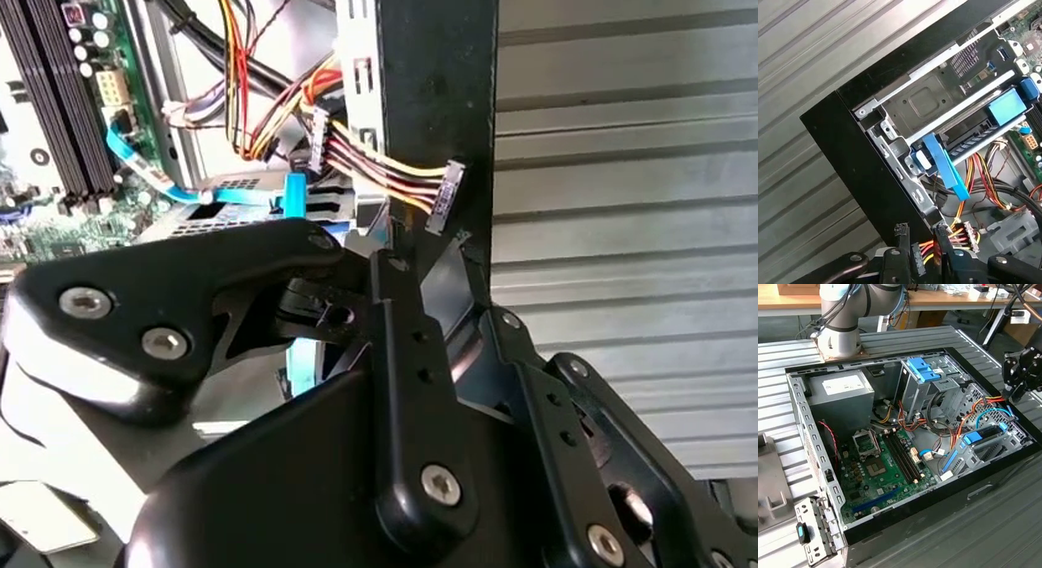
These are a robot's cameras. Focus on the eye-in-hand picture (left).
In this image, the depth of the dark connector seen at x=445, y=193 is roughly 17 centimeters.
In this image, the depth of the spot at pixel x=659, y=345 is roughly 42 centimeters.
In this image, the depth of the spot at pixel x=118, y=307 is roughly 7 centimeters.
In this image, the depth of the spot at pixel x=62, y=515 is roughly 53 centimeters.
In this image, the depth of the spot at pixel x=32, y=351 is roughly 7 centimeters.
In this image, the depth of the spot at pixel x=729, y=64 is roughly 32 centimeters.
